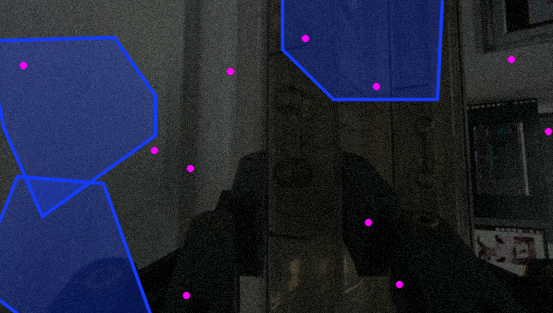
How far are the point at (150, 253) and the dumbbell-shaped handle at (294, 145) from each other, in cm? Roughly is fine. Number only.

6

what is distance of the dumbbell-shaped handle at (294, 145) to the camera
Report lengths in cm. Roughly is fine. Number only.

8

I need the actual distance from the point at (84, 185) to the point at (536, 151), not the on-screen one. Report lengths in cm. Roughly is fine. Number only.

201

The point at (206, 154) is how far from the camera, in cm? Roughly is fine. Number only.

13

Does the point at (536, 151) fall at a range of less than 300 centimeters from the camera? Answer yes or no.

yes

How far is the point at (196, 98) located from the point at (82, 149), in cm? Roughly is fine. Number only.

5

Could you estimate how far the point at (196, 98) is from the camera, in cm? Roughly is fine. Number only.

12

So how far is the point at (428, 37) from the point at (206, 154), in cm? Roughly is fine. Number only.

12

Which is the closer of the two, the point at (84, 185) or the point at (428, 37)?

point at (84, 185)

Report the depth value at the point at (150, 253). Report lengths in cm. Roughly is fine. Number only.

10

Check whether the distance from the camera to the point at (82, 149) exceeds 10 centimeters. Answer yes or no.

no

